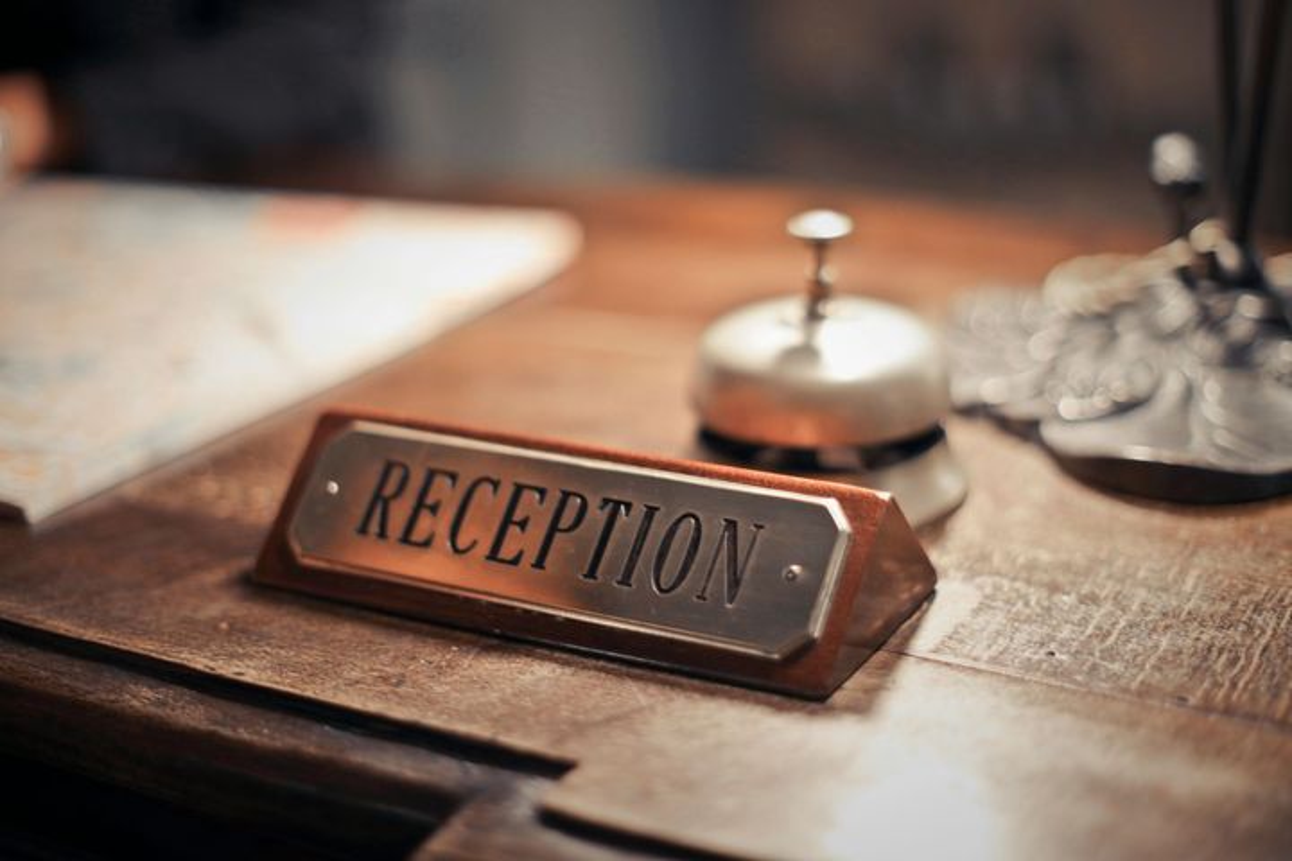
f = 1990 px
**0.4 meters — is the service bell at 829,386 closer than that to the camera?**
No

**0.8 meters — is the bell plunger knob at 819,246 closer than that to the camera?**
Yes

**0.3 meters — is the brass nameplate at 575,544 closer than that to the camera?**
No

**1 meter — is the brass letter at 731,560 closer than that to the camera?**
Yes

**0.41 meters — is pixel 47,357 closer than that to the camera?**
No

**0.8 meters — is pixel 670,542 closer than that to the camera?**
Yes

